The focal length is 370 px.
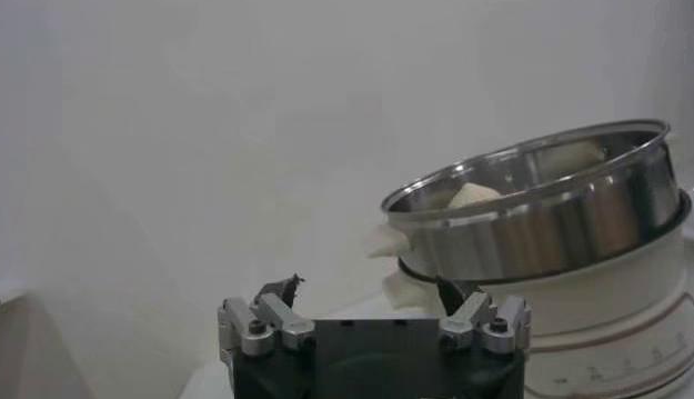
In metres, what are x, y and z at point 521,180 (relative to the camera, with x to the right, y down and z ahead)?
(0.238, -0.026, 0.496)

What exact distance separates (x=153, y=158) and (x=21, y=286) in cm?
33.0

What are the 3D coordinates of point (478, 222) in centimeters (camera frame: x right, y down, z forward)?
(10.7, 1.9, 29.6)

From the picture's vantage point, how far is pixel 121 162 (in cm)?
64.5

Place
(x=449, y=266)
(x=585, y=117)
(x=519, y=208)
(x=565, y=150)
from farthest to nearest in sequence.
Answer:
(x=585, y=117) → (x=565, y=150) → (x=449, y=266) → (x=519, y=208)

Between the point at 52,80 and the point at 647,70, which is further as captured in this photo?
the point at 647,70

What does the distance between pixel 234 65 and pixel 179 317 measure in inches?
18.99

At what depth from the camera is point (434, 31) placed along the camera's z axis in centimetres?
68.6

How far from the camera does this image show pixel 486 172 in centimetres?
51.3

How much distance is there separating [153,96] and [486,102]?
2.034ft

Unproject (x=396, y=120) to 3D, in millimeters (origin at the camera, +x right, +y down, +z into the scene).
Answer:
(96, -151, 700)

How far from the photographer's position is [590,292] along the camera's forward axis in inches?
11.11

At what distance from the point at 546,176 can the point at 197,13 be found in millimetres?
617

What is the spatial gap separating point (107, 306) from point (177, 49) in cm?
48.5

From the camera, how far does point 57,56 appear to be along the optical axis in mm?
607

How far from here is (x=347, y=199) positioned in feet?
2.327

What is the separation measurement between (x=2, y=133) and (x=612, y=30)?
1.146m

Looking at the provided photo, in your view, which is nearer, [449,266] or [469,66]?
[449,266]

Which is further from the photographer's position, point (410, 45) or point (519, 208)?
point (410, 45)

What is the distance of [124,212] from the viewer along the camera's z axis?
25.86 inches

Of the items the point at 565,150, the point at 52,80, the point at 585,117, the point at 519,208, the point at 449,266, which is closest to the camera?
the point at 519,208

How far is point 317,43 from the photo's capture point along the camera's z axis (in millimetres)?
662

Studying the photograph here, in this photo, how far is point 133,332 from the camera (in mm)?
690
